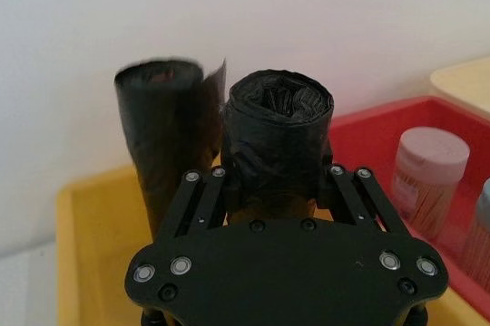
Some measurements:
Prompt: Distance of the pink-lidded jar at x=432, y=154 from the lens? (in inches)
Response: Approx. 10.8 inches

Prompt: Along its longest axis, how long is the pink-lidded jar at x=432, y=154? (in inches)
Response: Approx. 3.2 inches

Prompt: checking depth order, the garbage bag at x=168, y=104 or the yellow bin at x=102, y=220 nearer the camera?
Response: The garbage bag

